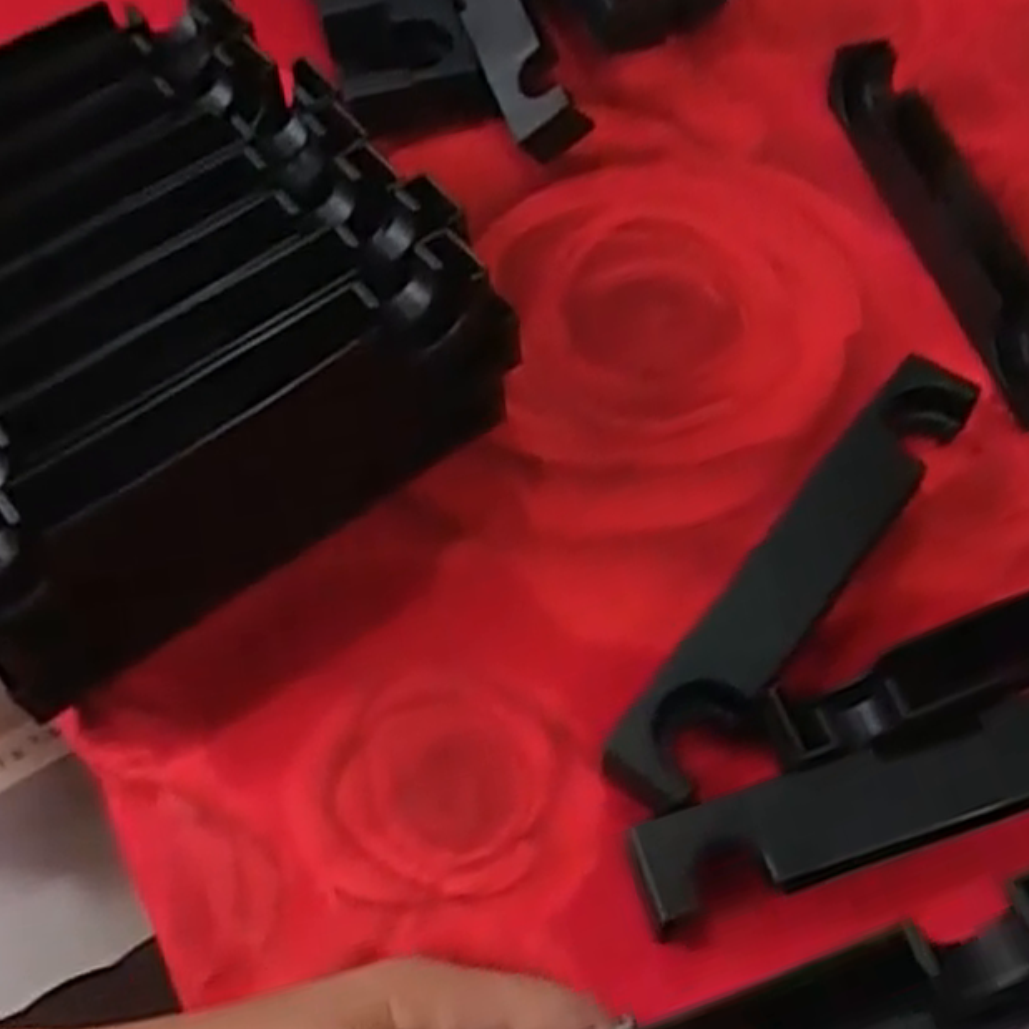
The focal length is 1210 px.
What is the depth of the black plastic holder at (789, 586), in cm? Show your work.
Edge pixels: (946, 369), (630, 798)
Actual size ≈ 18.4 cm
Size in the image = √((946 − 630)² + (798 − 369)²) = 533 px
Distance from the camera = focal length × actual size ÷ size in the image = 1210 × 18.4 ÷ 533 = 41.8 cm
